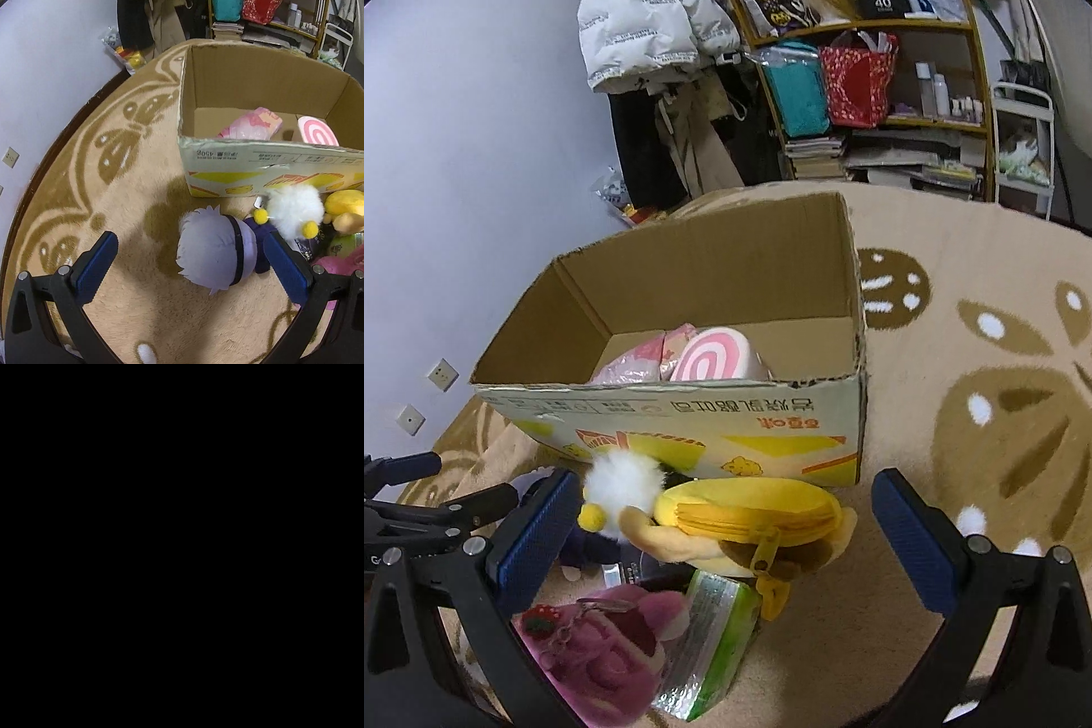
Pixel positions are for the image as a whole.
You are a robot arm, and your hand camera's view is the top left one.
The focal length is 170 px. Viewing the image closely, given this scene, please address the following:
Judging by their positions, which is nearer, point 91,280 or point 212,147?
point 91,280

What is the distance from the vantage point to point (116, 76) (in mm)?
1023

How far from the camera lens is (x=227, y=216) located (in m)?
0.152

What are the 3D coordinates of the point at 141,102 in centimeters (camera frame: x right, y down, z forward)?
(-7.6, -14.7, 29.4)

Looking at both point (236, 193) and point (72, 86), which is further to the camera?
point (72, 86)

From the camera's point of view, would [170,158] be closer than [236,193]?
No

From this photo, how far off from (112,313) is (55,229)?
156 millimetres

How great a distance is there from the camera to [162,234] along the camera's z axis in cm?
18.0

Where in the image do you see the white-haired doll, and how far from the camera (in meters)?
(217, 252), 0.126 meters

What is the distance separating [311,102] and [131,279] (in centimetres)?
34.6

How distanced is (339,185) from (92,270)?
25.0 centimetres

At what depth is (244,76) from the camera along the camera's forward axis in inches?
7.16

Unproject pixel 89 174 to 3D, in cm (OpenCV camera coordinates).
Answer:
(-14.4, -1.2, 24.2)

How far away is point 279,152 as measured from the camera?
94mm

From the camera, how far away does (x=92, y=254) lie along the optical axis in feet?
0.252

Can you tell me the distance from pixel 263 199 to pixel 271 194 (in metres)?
0.025

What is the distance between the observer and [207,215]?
0.158 meters

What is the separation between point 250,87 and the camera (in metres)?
0.197
